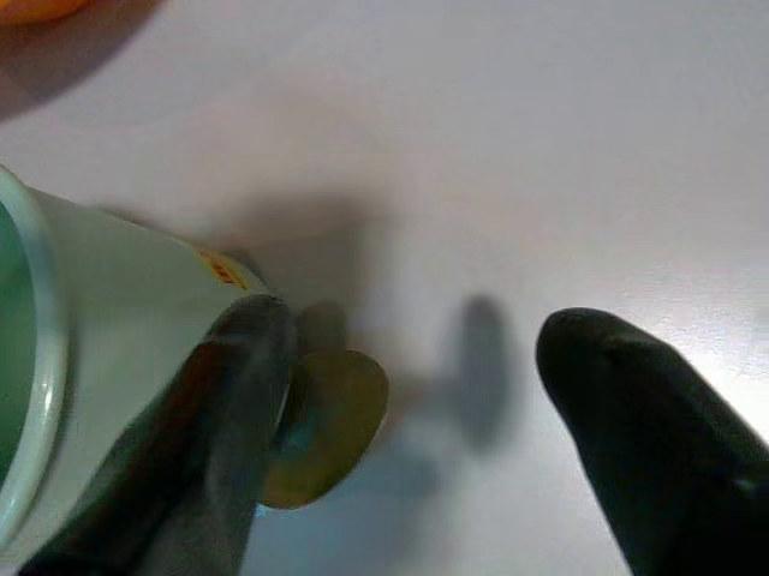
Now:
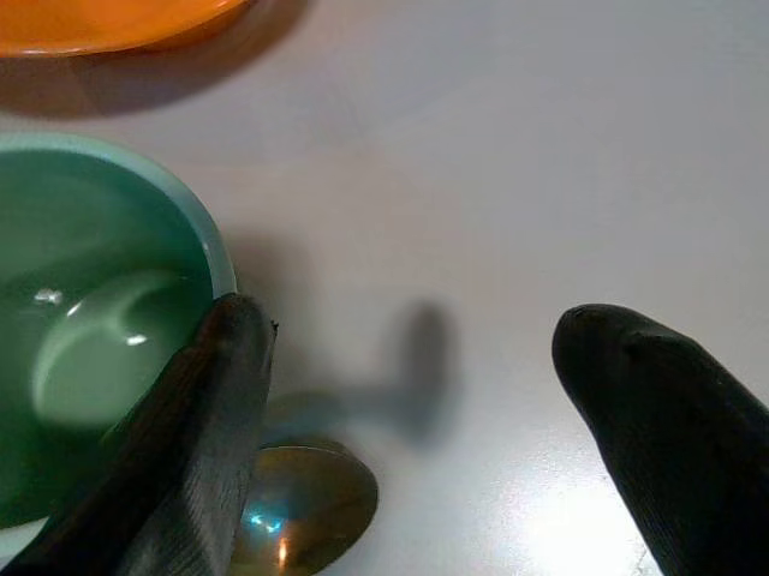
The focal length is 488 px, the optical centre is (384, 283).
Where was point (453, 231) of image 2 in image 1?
[389, 101]
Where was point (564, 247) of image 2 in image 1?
[524, 77]
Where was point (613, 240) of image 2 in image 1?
[584, 48]
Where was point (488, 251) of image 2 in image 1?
[434, 111]
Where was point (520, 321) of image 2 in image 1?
[489, 179]
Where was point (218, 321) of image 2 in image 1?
on the gripper
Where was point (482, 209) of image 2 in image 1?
[417, 65]
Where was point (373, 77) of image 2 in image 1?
out of view
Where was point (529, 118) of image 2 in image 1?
out of view
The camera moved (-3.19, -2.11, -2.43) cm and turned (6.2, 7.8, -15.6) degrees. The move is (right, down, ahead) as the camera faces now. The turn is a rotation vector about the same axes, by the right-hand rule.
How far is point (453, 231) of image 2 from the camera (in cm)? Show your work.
Match in image 1: (389, 101)
Lens distortion: small
With the camera's turn undone = (389, 101) rotated by (-6.2, -7.8, 15.6) degrees = (364, 157)
Shift in x = 364 − 453 = -89 px
Pixels from centre = 364 − 384 = -20 px
Depth = (focal length × move right − pixels from centre × move ahead) ÷ shift = (488 × (-3.19) − (-20) × (-2.43)) ÷ (-89) = (-1556.72 − 48.6) ÷ (-89) = -1605.32 ÷ (-89) = 18.0 cm
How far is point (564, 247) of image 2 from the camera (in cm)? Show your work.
Match in image 1: (524, 77)
Lens distortion: small
With the camera's turn undone = (524, 77) rotated by (-6.2, -7.8, 15.6) degrees = (491, 175)
Shift in x = 491 − 564 = -73 px
Pixels from centre = 491 − 384 = 107 px
Depth = (focal length × move right − pixels from centre × move ahead) ÷ shift = (488 × (-3.19) − 107 × (-2.43)) ÷ (-73) = (-1556.72 − (-260.01)) ÷ (-73) = -1296.71 ÷ (-73) = 17.8 cm
